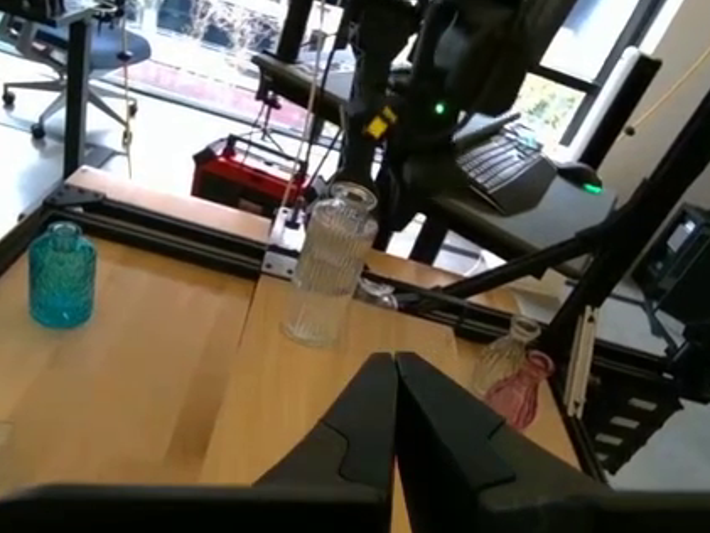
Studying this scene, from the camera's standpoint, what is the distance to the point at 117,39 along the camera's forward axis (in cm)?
228.4

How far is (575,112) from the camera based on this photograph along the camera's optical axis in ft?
10.794

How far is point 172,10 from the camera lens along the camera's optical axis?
3.084 metres

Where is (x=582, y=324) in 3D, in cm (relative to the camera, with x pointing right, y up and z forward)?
(31.3, -8.0, 75.7)

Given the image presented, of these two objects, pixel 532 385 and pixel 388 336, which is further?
pixel 532 385

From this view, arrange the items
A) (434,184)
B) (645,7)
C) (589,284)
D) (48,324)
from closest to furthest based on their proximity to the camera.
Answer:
(434,184)
(48,324)
(589,284)
(645,7)

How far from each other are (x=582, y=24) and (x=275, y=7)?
173.2 cm

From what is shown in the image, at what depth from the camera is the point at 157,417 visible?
520 millimetres

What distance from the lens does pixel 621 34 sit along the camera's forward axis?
3105mm

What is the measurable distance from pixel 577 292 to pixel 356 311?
1.251ft

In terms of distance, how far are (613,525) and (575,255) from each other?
0.727 metres

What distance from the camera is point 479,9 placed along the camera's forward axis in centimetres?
44.3

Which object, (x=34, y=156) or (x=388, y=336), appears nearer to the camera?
(x=388, y=336)

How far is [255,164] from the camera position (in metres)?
2.078

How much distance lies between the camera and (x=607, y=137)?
2431mm

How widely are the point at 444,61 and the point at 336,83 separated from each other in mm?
667

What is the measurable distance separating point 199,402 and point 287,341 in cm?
16.2

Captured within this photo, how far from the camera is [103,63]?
2.242m

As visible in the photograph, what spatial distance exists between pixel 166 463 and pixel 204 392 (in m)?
0.094

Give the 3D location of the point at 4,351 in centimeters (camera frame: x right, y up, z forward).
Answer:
(-34.6, -8.4, 52.2)

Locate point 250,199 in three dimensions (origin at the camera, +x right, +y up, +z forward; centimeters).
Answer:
(-39.6, 25.1, 206.1)

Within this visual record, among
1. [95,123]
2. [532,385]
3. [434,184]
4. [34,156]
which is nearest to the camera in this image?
[434,184]

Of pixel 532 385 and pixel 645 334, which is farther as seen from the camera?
pixel 645 334
